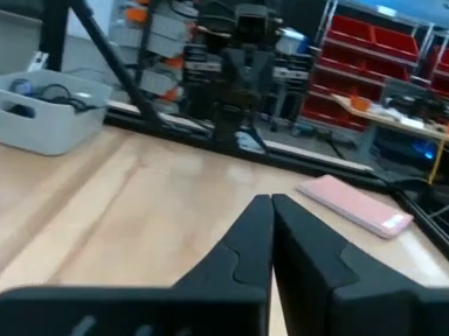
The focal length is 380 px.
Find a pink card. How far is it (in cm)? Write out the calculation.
Location: (382, 218)
Edge pixels: (306, 181), (403, 229)
Size in pixels = sqrt((403 - 306)^2 + (229 - 181)^2) = 108 px
Real size: about 17.9 cm
Distance = focal length * real size / size in pixels = 380 * 17.9 / 108 = 63.0 cm
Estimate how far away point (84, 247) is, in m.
0.376
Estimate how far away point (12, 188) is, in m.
0.442
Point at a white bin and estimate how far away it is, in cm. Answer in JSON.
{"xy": [47, 134], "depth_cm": 53.0}
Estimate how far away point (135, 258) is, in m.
0.381
